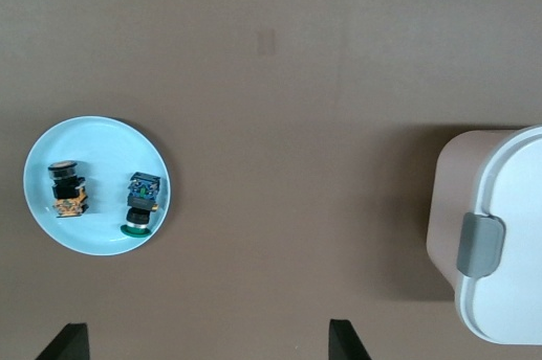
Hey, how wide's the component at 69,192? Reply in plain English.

Maybe 0.038 m.

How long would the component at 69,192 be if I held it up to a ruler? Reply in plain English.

Around 0.068 m, longest side.

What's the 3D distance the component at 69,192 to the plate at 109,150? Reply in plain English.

Around 0.071 m, point to point.

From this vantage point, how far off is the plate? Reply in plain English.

0.517 m or so.

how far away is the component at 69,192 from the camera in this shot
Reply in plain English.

Roughly 0.499 m.

